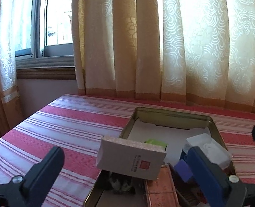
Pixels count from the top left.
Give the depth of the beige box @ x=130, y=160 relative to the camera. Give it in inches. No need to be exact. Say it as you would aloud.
six inches
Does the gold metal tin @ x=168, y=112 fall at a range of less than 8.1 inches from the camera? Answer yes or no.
no
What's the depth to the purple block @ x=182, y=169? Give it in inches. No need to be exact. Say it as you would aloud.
eight inches
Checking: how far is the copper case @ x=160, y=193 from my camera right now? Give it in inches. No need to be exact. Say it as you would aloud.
six inches
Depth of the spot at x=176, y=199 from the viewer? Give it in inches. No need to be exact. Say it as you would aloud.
six inches
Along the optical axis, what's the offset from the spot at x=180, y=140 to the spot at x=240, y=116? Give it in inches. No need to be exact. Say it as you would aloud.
five inches
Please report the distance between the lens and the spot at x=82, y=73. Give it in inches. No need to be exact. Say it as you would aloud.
twenty-two inches
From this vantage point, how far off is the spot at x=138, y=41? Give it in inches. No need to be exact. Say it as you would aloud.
eighteen inches
